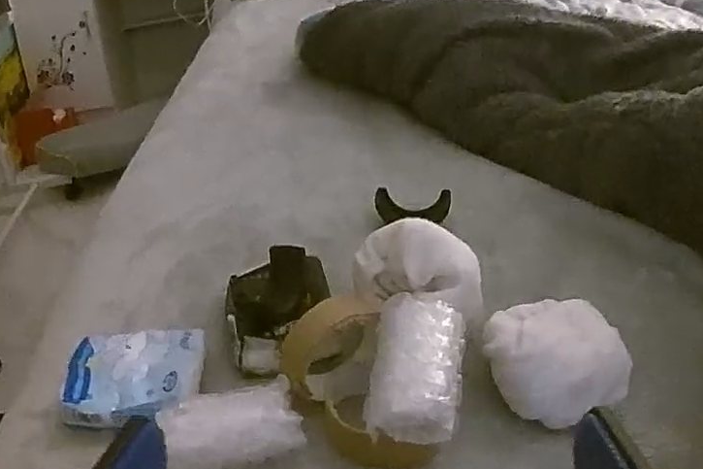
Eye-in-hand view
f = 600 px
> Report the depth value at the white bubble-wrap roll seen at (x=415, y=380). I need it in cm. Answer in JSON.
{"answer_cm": 22}
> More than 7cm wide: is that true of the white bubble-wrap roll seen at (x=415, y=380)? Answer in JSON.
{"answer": false}
